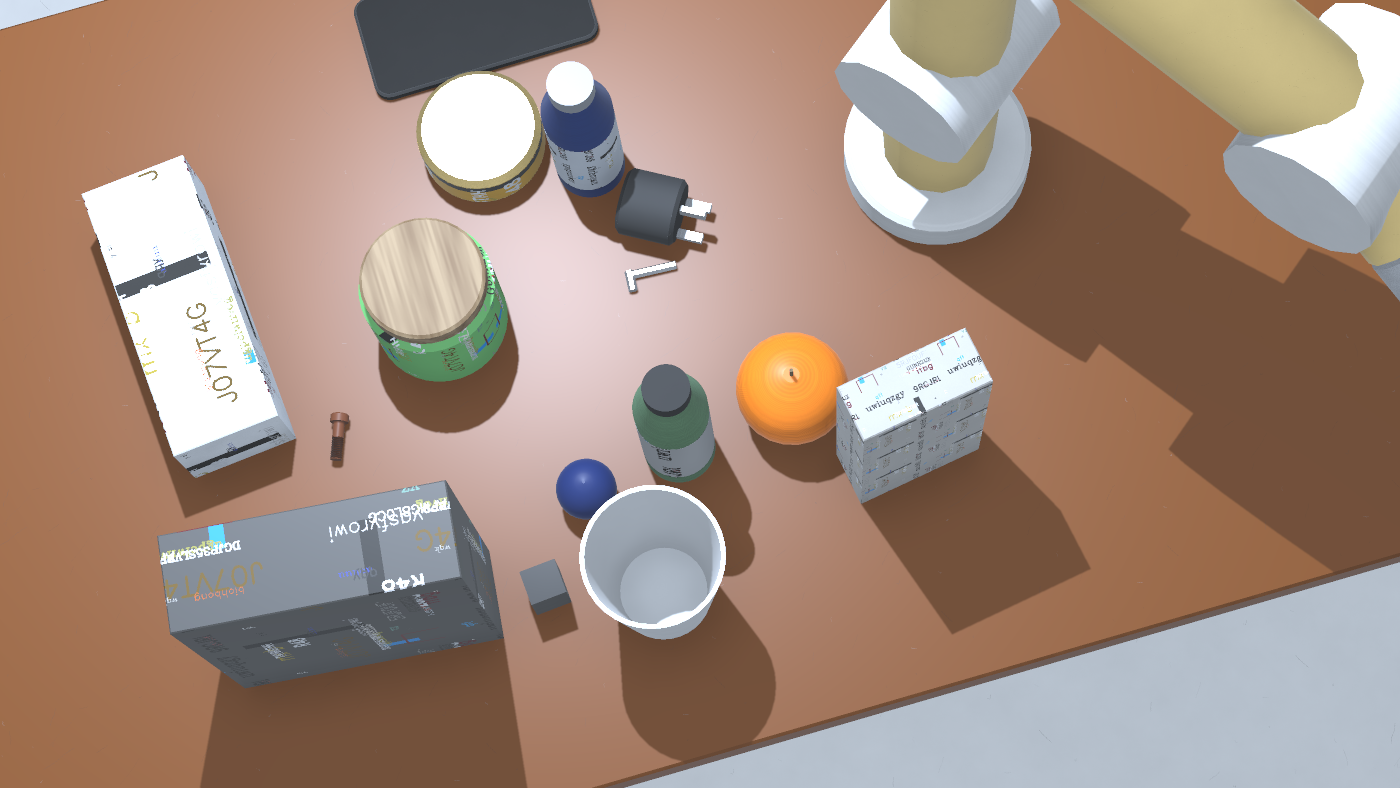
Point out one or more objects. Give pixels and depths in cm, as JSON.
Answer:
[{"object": "jar", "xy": [432, 299], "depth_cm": 165.9}, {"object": "box", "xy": [188, 317], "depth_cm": 170.0}]

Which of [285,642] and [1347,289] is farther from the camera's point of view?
[1347,289]

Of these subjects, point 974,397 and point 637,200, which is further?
point 637,200

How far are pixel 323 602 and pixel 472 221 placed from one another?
36.6cm

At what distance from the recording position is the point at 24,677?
170.4 cm

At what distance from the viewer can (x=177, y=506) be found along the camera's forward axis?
1.73 metres

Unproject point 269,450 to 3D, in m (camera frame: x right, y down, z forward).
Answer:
(-0.288, 0.038, 1.737)

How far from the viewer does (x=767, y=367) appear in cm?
166.7

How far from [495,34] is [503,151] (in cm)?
10.1

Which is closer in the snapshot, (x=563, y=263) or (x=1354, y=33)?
(x=1354, y=33)

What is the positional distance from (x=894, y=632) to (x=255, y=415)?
436mm

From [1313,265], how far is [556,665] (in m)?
0.57

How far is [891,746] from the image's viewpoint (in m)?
2.56

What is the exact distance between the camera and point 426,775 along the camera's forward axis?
5.490ft

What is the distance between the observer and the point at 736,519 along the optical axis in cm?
170.8

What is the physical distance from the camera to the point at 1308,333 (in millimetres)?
1722

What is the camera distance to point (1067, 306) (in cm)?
173.5

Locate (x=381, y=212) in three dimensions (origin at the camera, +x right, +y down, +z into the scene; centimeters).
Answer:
(-21.8, -12.4, 177.8)
